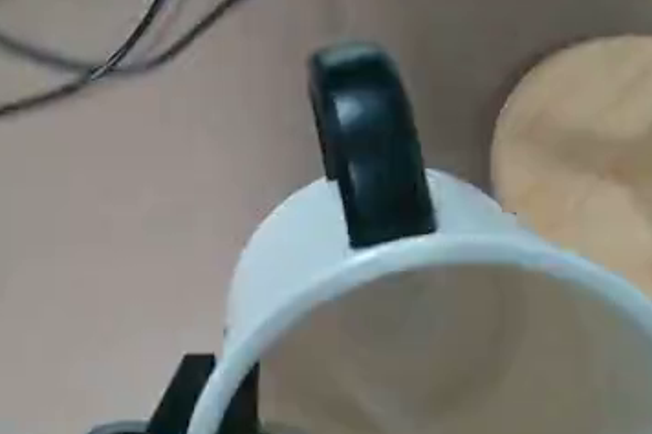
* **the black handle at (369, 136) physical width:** 17 mm.
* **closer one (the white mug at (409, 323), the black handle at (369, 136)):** The black handle.
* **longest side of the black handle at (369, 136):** 36 mm.
